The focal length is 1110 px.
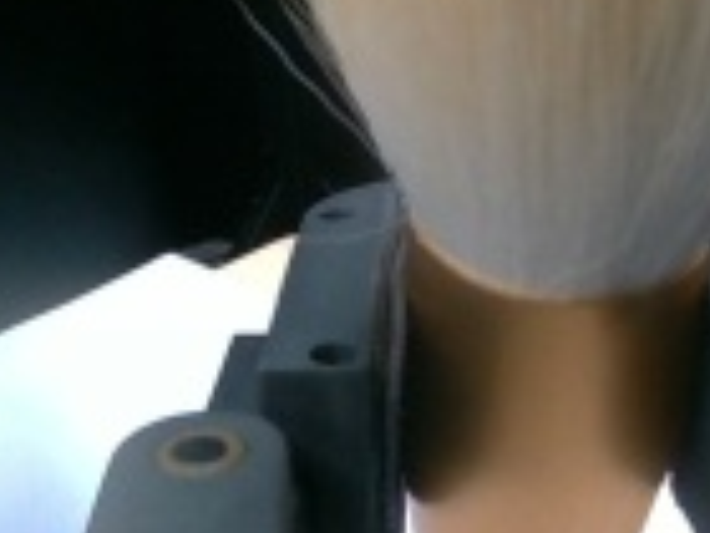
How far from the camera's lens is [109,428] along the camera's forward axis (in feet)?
1.709

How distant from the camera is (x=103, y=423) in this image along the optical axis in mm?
524

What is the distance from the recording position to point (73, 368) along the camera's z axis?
0.574 m

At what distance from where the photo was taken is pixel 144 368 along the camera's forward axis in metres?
0.566

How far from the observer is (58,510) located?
0.473 m
